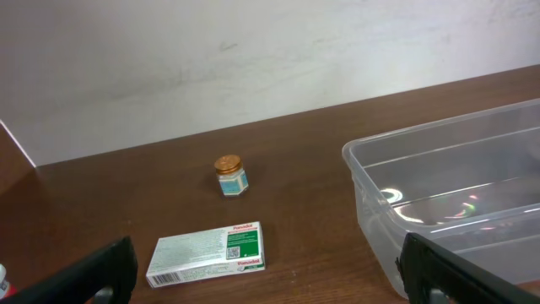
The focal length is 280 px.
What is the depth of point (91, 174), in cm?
56.2
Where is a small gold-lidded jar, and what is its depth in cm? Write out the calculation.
Position in the image: (229, 168)
Endpoints: (225, 155), (237, 195)
Size in pixels = sqrt((237 - 225)**2 + (195 - 155)**2) = 42 px
Real size ~ 6.1 cm
Distance = focal length * real size / size in pixels = 280 * 6.1 / 42 = 40.7 cm
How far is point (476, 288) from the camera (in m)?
0.06
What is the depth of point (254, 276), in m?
0.29
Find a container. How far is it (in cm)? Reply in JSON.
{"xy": [447, 172], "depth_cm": 32.7}
